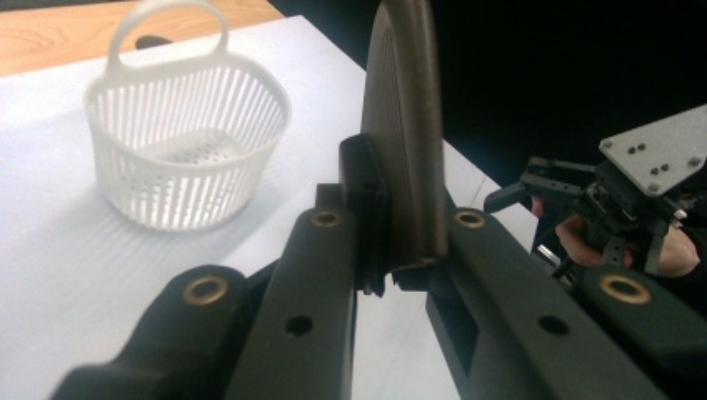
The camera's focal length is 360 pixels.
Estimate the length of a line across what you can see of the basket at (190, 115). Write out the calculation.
Real span: about 15.7 cm
Opposite edges: (130, 217), (227, 27)
Span in pixels = sqrt((227 - 130)^2 + (217 - 27)^2) = 213 px
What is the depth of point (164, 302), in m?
0.06
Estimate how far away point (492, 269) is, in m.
0.07
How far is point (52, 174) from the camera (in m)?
0.26
